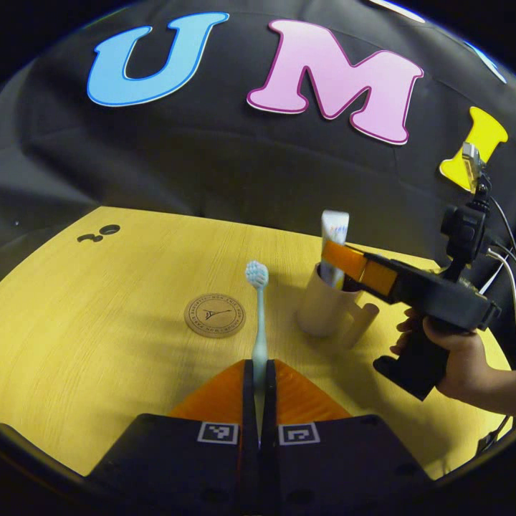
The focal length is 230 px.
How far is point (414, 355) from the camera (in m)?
0.16
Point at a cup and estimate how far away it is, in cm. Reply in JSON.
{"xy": [322, 312], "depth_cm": 28.4}
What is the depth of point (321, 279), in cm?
27.2
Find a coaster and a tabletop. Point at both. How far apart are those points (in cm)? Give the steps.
Coaster: at (214, 315), depth ~ 32.2 cm
Tabletop: at (91, 322), depth ~ 25.1 cm
Difference in the image plane ~ 17.5 cm
Depth difference = 32.2 - 25.1 = 7.1 cm
Total distance = sqrt(difference in the image plane**2 + depth difference**2) = sqrt(17.5**2 + 7.1**2) = 18.9 cm
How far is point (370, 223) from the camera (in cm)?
55.2
